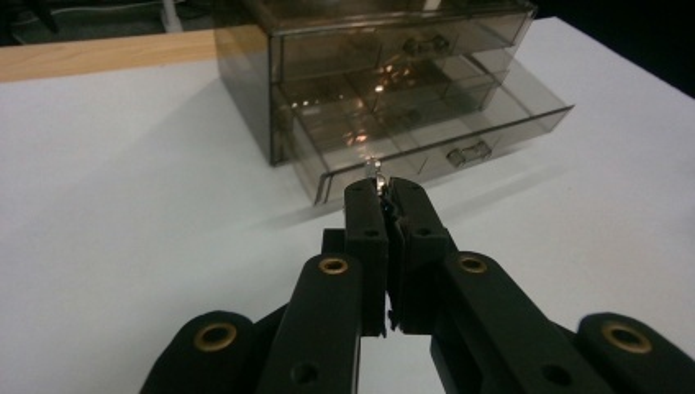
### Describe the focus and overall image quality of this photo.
The photo is somewhat soft and grainy, with muted colours.

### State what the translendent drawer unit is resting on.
The drawer unit is resting on a white surface.

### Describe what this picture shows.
A black robotic gripper points toward a smoky, see-through plastic drawer unit with its lower drawer pulled open on a white surface.

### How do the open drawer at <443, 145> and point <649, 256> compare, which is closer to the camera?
the open drawer at <443, 145>

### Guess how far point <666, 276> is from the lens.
10.5 inches

